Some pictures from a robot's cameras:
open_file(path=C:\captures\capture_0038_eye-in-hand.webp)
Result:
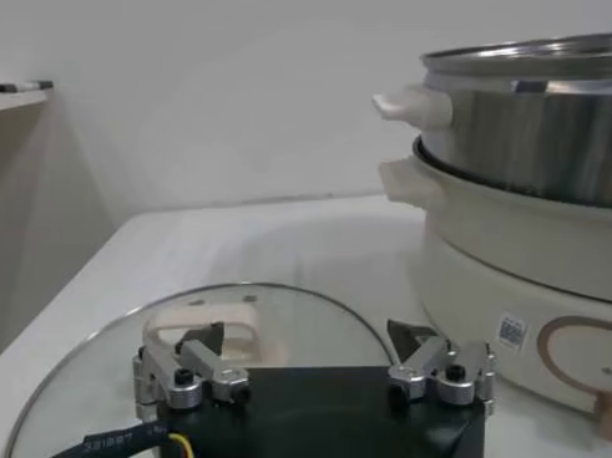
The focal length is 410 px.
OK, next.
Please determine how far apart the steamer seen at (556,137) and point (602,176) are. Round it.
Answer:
3cm
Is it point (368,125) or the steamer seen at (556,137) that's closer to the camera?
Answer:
the steamer seen at (556,137)
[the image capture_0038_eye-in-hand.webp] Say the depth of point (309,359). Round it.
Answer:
34cm
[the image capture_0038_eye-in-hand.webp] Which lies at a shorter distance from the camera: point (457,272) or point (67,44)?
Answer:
point (457,272)
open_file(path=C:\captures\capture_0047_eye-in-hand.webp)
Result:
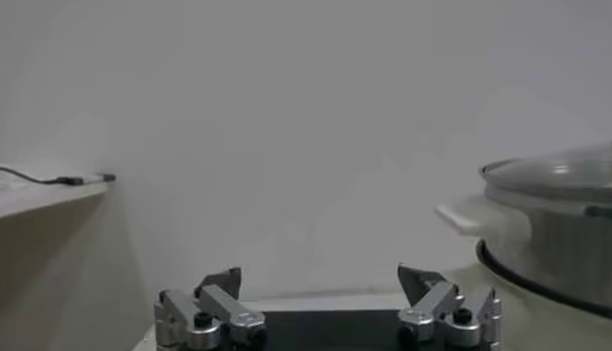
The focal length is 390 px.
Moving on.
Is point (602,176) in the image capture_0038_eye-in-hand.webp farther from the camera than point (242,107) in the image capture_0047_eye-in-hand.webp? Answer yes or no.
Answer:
no
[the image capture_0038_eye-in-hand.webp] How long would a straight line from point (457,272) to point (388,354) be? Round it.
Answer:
9cm
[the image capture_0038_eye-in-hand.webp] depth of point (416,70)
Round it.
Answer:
61cm
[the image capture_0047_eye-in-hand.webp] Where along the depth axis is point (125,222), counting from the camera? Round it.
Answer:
65cm
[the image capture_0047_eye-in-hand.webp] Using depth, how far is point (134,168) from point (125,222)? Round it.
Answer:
9cm
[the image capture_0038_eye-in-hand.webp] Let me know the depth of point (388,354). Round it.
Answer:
33cm
